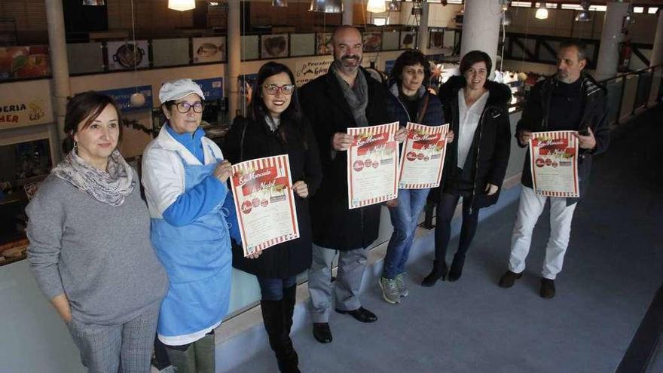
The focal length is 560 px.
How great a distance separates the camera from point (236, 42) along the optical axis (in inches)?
544

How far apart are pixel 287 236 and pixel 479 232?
2883 mm

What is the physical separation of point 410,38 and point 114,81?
33.9 ft

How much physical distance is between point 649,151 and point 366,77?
6753mm

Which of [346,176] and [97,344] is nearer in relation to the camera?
[97,344]

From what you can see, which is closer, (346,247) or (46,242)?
(46,242)

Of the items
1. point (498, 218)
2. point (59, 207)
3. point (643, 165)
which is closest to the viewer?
point (59, 207)

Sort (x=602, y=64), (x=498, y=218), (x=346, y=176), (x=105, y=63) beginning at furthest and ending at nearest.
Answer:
(x=602, y=64)
(x=105, y=63)
(x=498, y=218)
(x=346, y=176)

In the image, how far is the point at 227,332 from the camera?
304 centimetres

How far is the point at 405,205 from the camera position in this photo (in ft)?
11.9

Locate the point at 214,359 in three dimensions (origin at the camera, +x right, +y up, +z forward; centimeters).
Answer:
(-53, -79, 257)

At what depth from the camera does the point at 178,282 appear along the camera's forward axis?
2.25 m

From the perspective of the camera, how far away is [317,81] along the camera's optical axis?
9.98ft

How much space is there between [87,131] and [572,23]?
24.4 meters

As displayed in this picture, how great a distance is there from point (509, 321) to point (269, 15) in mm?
17125

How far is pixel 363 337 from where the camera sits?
11.2 ft

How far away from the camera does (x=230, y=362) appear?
3.05 m

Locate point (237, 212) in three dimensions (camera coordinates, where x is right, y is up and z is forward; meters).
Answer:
(-0.41, -0.12, 2.48)

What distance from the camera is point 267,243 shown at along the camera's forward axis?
8.63 feet

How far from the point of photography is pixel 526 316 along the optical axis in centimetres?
376

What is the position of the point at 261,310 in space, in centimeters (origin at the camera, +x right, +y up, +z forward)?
(-37, -66, 298)

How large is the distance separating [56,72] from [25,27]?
11.4 feet

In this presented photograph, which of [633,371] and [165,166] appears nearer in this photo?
[165,166]
